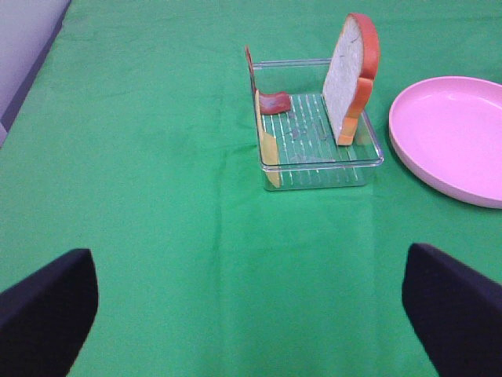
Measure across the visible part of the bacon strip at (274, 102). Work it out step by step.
True span: about 3.0 cm
Opposite edges: (274, 93), (274, 114)
Apparent span = 114 - 93 = 21 px
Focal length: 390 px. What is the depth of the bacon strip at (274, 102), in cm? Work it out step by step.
Depth = focal length * true span / apparent span = 390 * 3.0 / 21 = 55.7 cm
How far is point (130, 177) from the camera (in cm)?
45.8
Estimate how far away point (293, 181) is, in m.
0.44
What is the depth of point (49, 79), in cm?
57.7
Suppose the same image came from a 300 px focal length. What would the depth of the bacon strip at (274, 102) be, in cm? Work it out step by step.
Depth = focal length * true span / apparent span = 300 * 3.0 / 21 = 42.9 cm
